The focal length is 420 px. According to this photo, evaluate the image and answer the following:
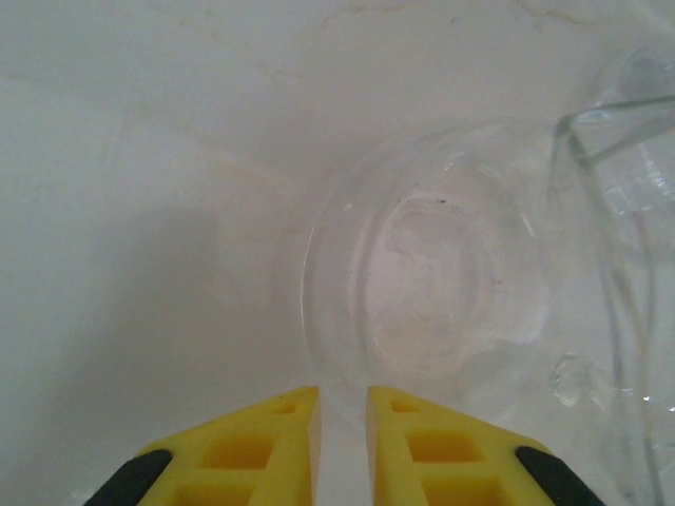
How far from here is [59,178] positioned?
108 mm

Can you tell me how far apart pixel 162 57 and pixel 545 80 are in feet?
0.490

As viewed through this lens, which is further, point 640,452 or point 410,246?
point 640,452

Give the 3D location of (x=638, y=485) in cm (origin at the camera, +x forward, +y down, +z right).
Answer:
(20.2, 11.4, 14.8)

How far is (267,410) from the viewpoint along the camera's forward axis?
7.8cm

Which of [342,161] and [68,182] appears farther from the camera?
[342,161]

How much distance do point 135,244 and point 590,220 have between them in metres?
0.184

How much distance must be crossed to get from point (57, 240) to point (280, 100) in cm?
7.5

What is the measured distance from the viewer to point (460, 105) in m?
0.156

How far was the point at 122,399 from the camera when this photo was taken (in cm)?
11.4

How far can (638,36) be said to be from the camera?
19.5cm

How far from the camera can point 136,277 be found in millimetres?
115

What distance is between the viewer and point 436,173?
0.153 meters

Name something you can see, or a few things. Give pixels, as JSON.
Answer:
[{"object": "clear glass dish", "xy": [422, 285]}]

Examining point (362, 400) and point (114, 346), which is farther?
point (362, 400)

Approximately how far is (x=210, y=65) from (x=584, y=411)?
0.680 ft

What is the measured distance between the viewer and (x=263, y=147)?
0.128 meters

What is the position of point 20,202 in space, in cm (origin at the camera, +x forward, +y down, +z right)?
(10.5, -1.3, -8.1)
